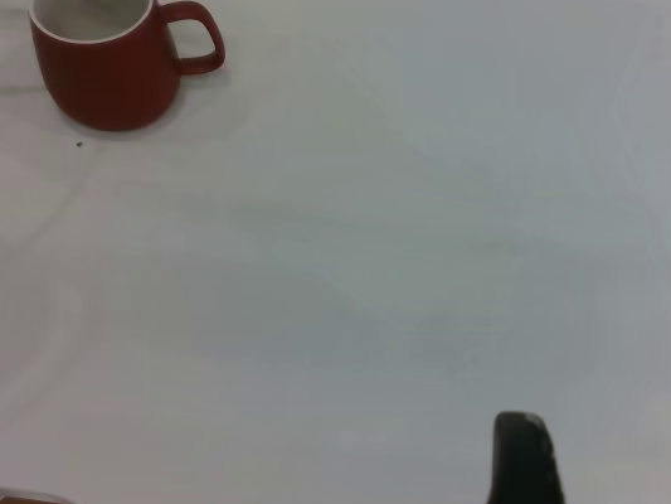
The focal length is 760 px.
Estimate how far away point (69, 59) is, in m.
0.50
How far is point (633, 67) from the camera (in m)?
0.64
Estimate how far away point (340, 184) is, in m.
0.56
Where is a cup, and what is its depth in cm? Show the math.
Location: (107, 53)
Endpoints: (39, 64), (216, 28)
Span in the image = √((216 − 39)² + (64 − 28)²) = 181 px
Physical span ≈ 12.5 cm
Depth = focal length × physical span / span in the image = 760 × 12.5 / 181 = 52.5 cm
